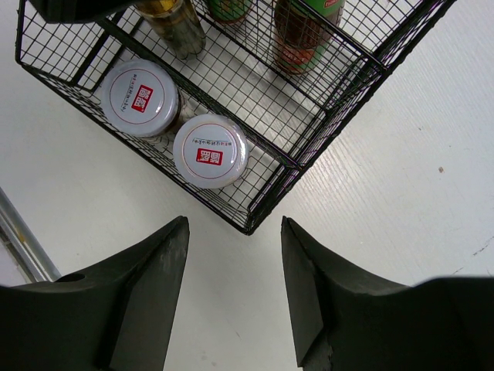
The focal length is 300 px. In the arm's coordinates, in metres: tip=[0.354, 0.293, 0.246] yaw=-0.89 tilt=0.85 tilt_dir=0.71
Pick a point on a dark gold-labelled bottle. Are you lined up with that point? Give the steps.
Dark gold-labelled bottle: pixel (174, 19)
Spot straight below the gripper: (249, 197)
Error right in the image ≈ -0.059 m
Error up in the image ≈ 0.152 m
Image right, in the arm's axes = (cos(yaw), sin(yaw)) = (cos(-0.89), sin(-0.89)) = (0.629, -0.777)
Image up, in the arm's axes = (-sin(yaw), cos(yaw)) = (0.777, 0.629)
Move = error right × image right + error up × image up = -0.059 × (0.629, -0.777) + 0.152 × (0.777, 0.629) = (0.081, 0.141) m
Goal = tip + move = (0.354, 0.293) + (0.081, 0.141) = (0.435, 0.434) m
Distance to move = √(0.081² + 0.141²) = 0.163 m
Lined up (within 0.02 m)? 0.163 ≥ 0.02, so no
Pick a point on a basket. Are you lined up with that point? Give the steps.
Basket: pixel (290, 116)
Spot straight below the gripper: (249, 197)
Error right in the image ≈ 0.049 m
Error up in the image ≈ 0.098 m
Image right, in the arm's axes = (cos(yaw), sin(yaw)) = (cos(-0.89), sin(-0.89)) = (0.629, -0.777)
Image up, in the arm's axes = (-sin(yaw), cos(yaw)) = (0.777, 0.629)
Move = error right × image right + error up × image up = 0.049 × (0.629, -0.777) + 0.098 × (0.777, 0.629) = (0.107, 0.024) m
Goal = tip + move = (0.354, 0.293) + (0.107, 0.024) = (0.461, 0.317) m
Distance to move = √(0.107² + 0.024²) = 0.110 m
Lined up (within 0.02 m)? 0.110 ≥ 0.02, so no
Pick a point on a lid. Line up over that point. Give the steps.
Lid: pixel (210, 146)
Spot straight below the gripper: (249, 197)
Error right in the image ≈ -0.028 m
Error up in the image ≈ 0.048 m
Image right, in the arm's axes = (cos(yaw), sin(yaw)) = (cos(-0.89), sin(-0.89)) = (0.629, -0.777)
Image up, in the arm's axes = (-sin(yaw), cos(yaw)) = (0.777, 0.629)
Move = error right × image right + error up × image up = -0.028 × (0.629, -0.777) + 0.048 × (0.777, 0.629) = (0.020, 0.052) m
Goal = tip + move = (0.354, 0.293) + (0.020, 0.052) = (0.374, 0.345) m
Distance to move = √(0.020² + 0.052²) = 0.056 m
Lined up to begin with (within 0.02 m)? 0.056 ≥ 0.02, so no
